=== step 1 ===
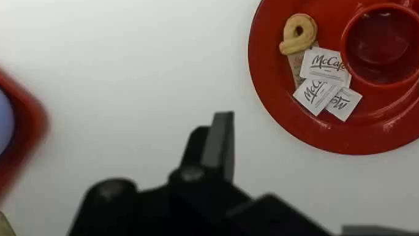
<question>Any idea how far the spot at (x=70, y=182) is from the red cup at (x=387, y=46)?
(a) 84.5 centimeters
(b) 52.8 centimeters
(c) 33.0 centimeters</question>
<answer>b</answer>
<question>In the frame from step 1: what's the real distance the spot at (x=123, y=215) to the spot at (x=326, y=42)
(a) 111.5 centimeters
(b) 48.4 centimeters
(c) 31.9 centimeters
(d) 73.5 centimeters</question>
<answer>b</answer>
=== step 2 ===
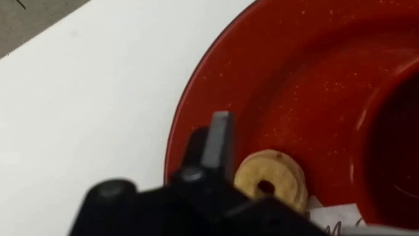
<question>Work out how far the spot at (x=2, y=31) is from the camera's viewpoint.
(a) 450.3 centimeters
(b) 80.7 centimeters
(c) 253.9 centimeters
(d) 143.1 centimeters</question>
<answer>d</answer>
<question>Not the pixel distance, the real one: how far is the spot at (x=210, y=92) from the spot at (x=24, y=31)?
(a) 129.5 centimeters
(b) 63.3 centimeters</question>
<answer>a</answer>
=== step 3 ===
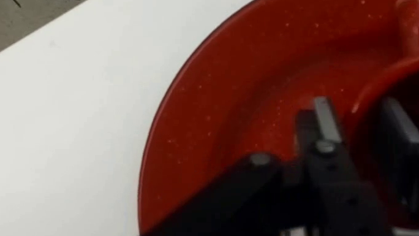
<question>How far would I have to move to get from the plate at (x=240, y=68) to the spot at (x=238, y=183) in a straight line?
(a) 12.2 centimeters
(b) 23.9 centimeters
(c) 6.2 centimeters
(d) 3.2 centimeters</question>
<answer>a</answer>
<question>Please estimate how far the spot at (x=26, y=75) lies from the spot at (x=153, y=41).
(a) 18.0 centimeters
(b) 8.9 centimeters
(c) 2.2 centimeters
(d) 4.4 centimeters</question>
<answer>b</answer>
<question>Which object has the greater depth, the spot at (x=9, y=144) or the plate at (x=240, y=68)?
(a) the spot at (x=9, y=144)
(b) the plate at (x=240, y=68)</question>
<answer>a</answer>
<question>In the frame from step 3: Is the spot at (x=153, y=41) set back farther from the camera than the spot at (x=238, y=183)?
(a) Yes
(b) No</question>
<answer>a</answer>
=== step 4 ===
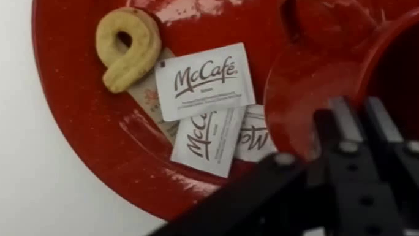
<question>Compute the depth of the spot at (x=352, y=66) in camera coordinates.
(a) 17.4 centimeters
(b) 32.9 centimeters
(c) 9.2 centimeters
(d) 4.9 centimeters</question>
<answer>a</answer>
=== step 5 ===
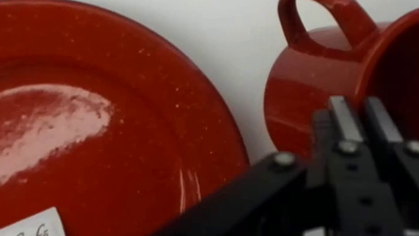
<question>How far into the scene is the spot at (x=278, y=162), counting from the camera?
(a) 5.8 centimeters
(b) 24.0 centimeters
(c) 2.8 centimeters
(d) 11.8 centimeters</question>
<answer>d</answer>
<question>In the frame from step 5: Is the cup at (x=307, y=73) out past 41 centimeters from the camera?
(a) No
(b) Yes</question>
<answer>a</answer>
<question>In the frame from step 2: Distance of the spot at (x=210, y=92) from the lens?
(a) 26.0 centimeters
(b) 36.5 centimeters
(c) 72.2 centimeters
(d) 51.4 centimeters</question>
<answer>a</answer>
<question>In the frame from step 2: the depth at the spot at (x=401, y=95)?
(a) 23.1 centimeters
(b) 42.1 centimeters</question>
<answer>a</answer>
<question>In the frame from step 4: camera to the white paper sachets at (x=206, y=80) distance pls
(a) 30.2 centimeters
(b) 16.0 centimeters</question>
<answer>a</answer>
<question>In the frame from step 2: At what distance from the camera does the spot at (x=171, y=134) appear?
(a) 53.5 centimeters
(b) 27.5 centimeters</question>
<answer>b</answer>
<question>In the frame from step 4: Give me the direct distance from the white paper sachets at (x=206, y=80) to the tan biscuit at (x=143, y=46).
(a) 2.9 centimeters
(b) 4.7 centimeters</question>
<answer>b</answer>
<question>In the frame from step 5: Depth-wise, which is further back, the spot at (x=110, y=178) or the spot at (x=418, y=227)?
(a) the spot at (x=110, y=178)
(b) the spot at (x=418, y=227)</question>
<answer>a</answer>
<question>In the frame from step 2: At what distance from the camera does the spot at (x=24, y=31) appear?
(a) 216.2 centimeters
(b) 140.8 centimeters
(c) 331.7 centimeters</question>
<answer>b</answer>
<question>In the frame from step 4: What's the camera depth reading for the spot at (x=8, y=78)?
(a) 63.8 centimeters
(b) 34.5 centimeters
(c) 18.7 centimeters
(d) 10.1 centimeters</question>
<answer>b</answer>
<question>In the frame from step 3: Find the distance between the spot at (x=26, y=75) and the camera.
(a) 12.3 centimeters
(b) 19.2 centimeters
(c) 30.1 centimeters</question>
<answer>c</answer>
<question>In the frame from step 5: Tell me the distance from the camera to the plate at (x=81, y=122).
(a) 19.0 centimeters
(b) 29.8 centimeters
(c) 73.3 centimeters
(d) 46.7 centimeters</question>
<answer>b</answer>
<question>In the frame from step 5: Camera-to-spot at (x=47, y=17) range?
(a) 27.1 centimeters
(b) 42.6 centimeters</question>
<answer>a</answer>
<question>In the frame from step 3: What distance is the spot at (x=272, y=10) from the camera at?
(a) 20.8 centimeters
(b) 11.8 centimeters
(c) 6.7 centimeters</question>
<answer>a</answer>
